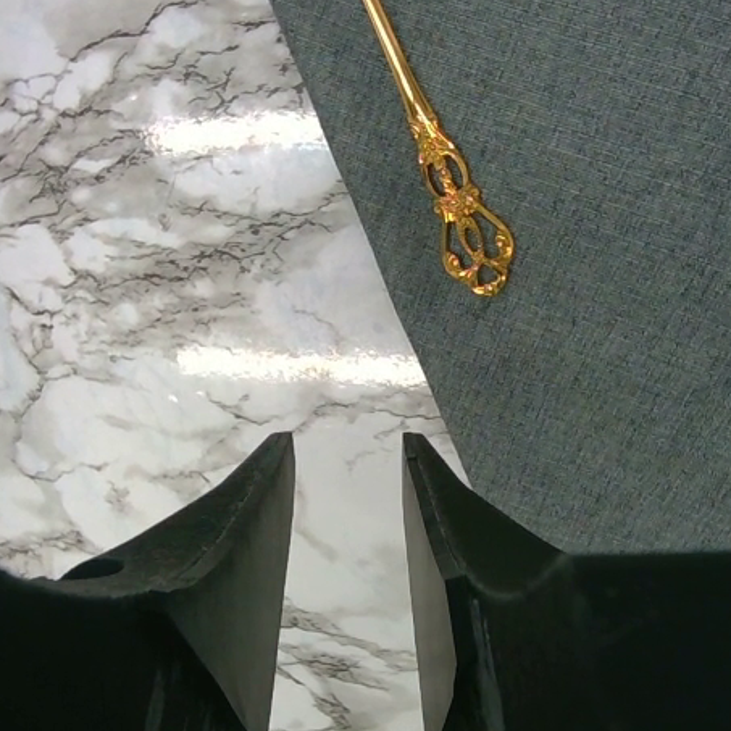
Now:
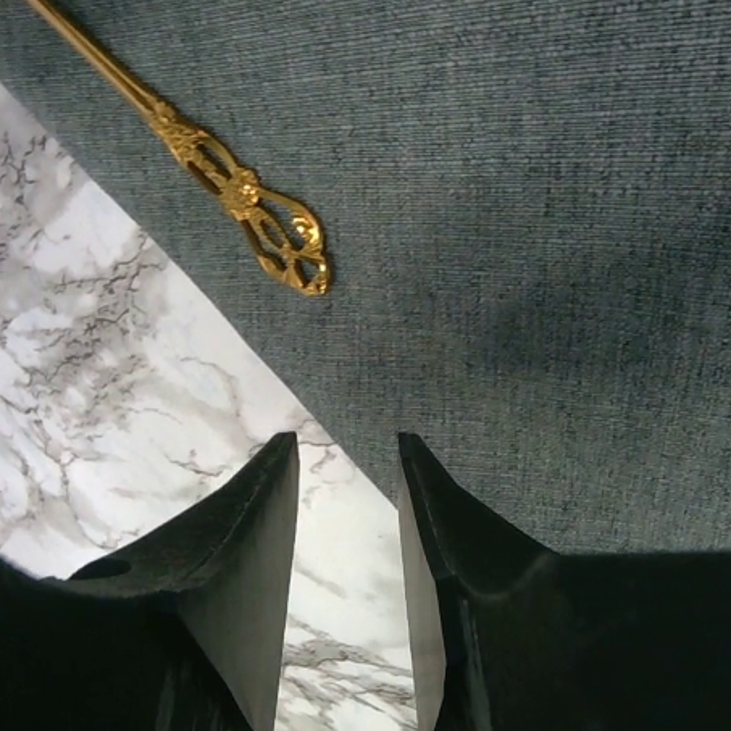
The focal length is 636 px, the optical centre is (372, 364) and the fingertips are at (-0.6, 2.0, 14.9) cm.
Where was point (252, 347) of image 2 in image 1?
[404, 318]
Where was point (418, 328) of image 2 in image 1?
[549, 342]
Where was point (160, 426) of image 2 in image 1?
[222, 365]
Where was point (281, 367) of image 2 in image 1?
[427, 340]
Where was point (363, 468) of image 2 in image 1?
[458, 437]
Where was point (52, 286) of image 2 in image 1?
[182, 206]
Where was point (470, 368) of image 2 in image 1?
[575, 381]
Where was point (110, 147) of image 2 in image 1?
[366, 125]
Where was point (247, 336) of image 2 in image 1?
[405, 308]
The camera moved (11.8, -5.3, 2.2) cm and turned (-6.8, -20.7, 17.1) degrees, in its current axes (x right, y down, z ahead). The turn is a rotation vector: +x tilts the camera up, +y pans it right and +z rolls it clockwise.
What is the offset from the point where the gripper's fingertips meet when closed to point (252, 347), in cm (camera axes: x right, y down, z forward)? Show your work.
Match in image 1: (404, 318)
Lens distortion: small
Corrected for the turn = (404, 318) rotated by (6.8, 20.7, -17.1) degrees = (619, 189)
Disparity in x = 619 - 252 = 367 px
Pixels from centre = 619 - 372 = 247 px
Depth = (focal length * move right - pixels from centre * move ahead) / disparity = (636 * 11.8 - 247 * 2.2) / 367 = (7504.8 - 543.4) / 367 = 6961.4 / 367 = 19.0 cm
Right of the camera = (x - centre x) * depth / focal length = (252 - 372) * 19.0 / 636 = -3.6 cm
Down from the camera = (y - centre y) * depth / focal length = (347 - 364) * 19.0 / 636 = -0.5 cm
From the fingertips = (right, down, depth) - fingertips = (-3.6, -0.5, 19.0) - (-0.6, 2.0, 14.9) = (-3.0, -2.5, 4.1) cm
Would closing now pinch that exact spot? no
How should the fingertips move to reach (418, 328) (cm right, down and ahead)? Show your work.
Match in image 1: (549, 342)
Lens distortion: small
Corrected for the turn = (549, 342) rotated by (6.8, 20.7, -17.1) degrees = (809, 153)
Disparity in x = 809 - 418 = 391 px
Pixels from centre = 809 - 372 = 437 px
Depth = (focal length * move right - pixels from centre * move ahead) / disparity = (636 * 11.8 - 437 * 2.2) / 391 = (7504.8 - 961.4) / 391 = 6543.4 / 391 = 16.7 cm
Right of the camera = (x - centre x) * depth / focal length = (418 - 372) * 16.7 / 636 = 1.2 cm
Down from the camera = (y - centre y) * depth / focal length = (328 - 364) * 16.7 / 636 = -0.9 cm
From the fingertips = (right, down, depth) - fingertips = (1.2, -0.9, 16.7) - (-0.6, 2.0, 14.9) = (1.8, -2.9, 1.8) cm
Would closing now pinch that exact spot? no
